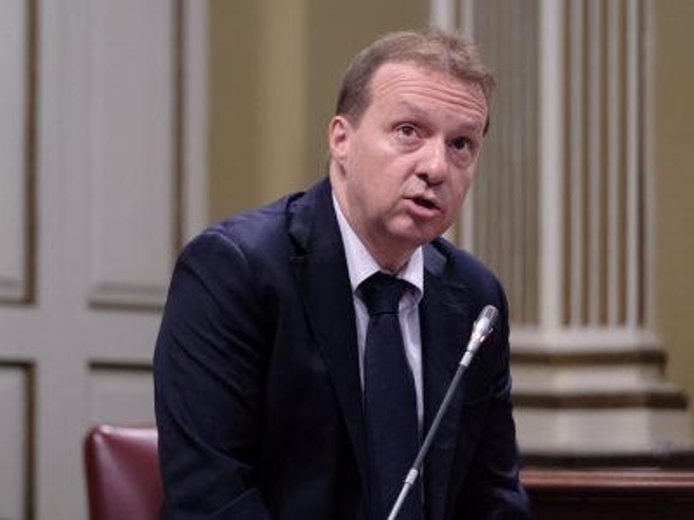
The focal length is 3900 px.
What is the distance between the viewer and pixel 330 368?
4543mm

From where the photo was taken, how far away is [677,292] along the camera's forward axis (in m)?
9.72

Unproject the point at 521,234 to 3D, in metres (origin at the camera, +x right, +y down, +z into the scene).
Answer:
(0.43, -0.06, 9.65)

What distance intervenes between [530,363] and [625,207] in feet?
1.48

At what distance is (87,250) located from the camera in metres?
10.0

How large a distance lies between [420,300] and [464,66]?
15.1 inches

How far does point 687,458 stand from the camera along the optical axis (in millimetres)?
9422

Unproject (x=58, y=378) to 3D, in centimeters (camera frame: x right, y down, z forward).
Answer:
(-72, 30, 976)

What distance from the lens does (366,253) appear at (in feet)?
15.5

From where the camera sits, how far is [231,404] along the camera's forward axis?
14.6 ft

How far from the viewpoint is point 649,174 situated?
380 inches

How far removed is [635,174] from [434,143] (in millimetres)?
5179

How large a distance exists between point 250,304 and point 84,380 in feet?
17.6

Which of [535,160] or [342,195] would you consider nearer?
[342,195]

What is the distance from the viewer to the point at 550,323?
9614mm

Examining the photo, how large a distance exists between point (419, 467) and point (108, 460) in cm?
151

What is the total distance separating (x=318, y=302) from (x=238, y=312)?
122mm

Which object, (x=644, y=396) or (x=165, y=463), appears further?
(x=644, y=396)

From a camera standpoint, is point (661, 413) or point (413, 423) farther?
point (661, 413)

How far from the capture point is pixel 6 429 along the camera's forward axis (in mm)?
9383

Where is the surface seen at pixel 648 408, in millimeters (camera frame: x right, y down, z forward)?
(726, 358, 9421)
